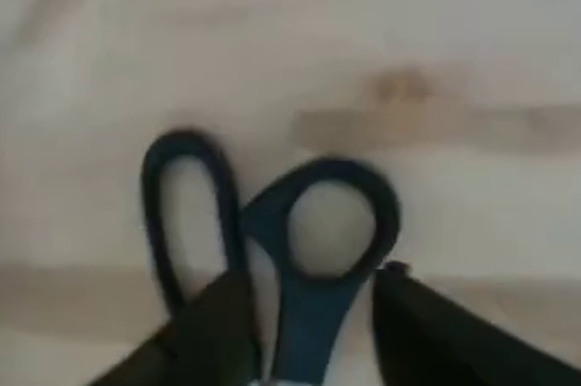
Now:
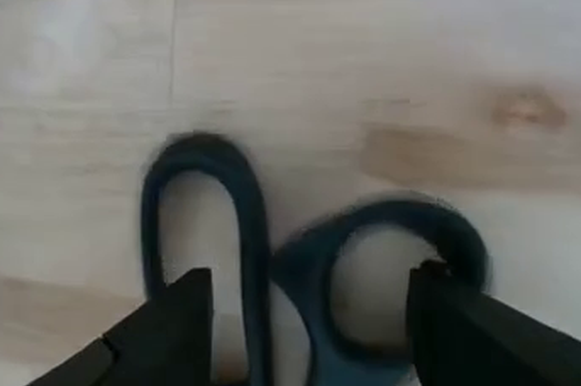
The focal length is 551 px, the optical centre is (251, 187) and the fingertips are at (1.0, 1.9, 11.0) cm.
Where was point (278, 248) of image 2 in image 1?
[245, 207]
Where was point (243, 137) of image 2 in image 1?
[210, 127]
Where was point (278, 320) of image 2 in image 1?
[254, 266]
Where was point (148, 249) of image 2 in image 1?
[151, 225]
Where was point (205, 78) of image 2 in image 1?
[174, 86]
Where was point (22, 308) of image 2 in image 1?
[49, 289]
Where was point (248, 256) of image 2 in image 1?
[225, 218]
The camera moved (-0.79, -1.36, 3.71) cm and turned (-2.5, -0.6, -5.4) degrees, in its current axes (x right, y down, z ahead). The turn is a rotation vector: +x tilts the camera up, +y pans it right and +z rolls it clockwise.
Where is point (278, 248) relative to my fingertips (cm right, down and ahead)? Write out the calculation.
Match in image 1: (245, 207)
Lens distortion: small
Corrected for the turn = (245, 207) rotated by (2.5, 0.6, 5.4) degrees = (250, 183)
Disparity in y = 183 - 248 = -65 px
Pixels from centre = 183 - 187 = -4 px
Depth = (focal length * move down - pixels from centre * move ahead) / disparity = (551 * (-1.36) - (-4) * 3.71) / (-65) = (-749.36 - (-14.84)) / (-65) = -734.52 / (-65) = 11.3 cm
Right of the camera = (x - centre x) * depth / focal length = (278 - 251) * 11.3 / 551 = 0.6 cm
Down from the camera = (y - centre y) * depth / focal length = (248 - 187) * 11.3 / 551 = 1.3 cm
Offset = (right, down, depth) - fingertips = (0.6, 1.3, 11.3) - (1.0, 1.9, 11.0) = (-0.4, -0.6, 0.3) cm
Between the fingers? maybe
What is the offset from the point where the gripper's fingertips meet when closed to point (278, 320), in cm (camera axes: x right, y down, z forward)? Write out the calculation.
Match in image 1: (254, 266)
Lens distortion: small
Corrected for the turn = (254, 266) rotated by (2.5, 0.6, 5.4) degrees = (253, 242)
Disparity in y = 242 - 320 = -78 px
Pixels from centre = 242 - 187 = 55 px
Depth = (focal length * move down - pixels from centre * move ahead) / disparity = (551 * (-1.36) - 55 * 3.71) / (-78) = (-749.36 - 204.05) / (-78) = -953.41 / (-78) = 12.2 cm
Right of the camera = (x - centre x) * depth / focal length = (278 - 251) * 12.2 / 551 = 0.6 cm
Down from the camera = (y - centre y) * depth / focal length = (320 - 187) * 12.2 / 551 = 2.9 cm
Offset = (right, down, depth) - fingertips = (0.6, 2.9, 12.2) - (1.0, 1.9, 11.0) = (-0.4, 1.0, 1.2) cm
Between the fingers? maybe
